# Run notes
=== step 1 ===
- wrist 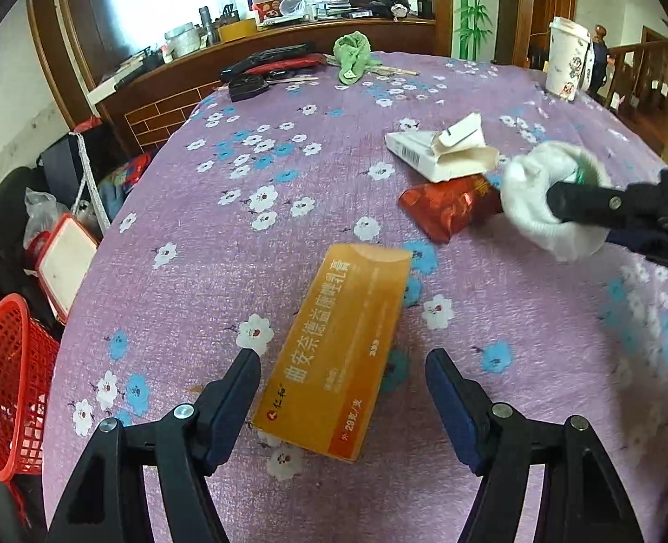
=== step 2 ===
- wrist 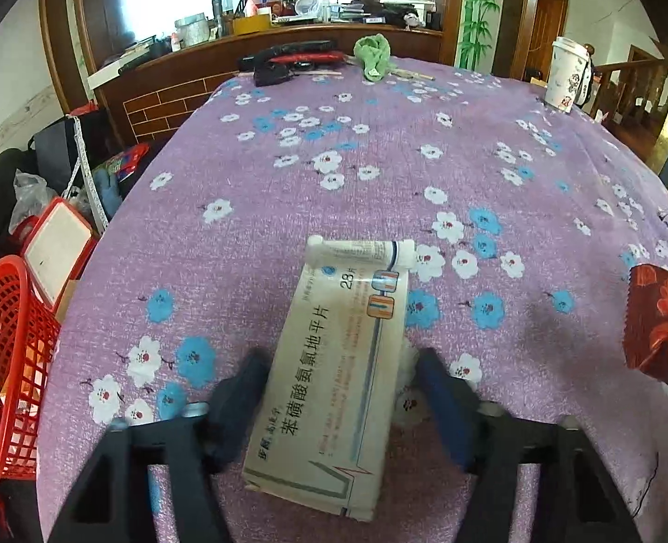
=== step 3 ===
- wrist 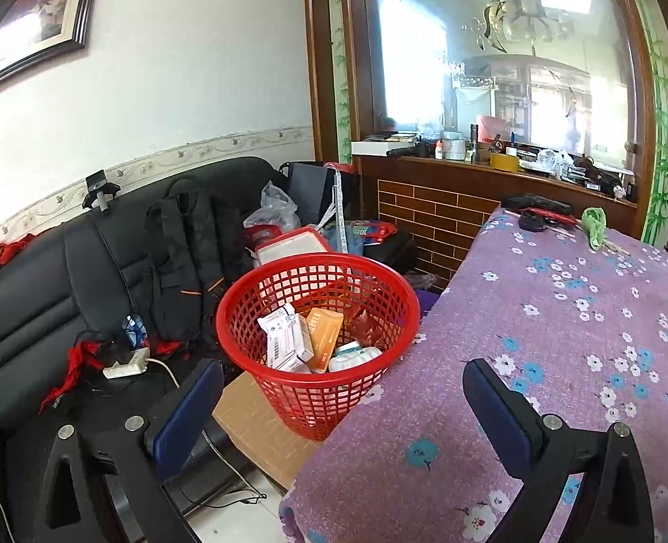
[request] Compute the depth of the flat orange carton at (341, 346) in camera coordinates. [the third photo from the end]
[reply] 121 millimetres
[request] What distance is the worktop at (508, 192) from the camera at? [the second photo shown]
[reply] 203 millimetres
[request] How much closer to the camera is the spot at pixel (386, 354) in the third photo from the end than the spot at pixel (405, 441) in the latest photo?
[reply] 59 millimetres
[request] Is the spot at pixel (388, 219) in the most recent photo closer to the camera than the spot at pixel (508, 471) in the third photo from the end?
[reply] Nope
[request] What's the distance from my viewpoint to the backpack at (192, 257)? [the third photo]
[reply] 754 millimetres
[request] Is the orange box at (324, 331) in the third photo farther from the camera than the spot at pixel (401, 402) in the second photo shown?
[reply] Yep
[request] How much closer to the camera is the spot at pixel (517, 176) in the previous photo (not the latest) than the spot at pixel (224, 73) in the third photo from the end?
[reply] 212 millimetres
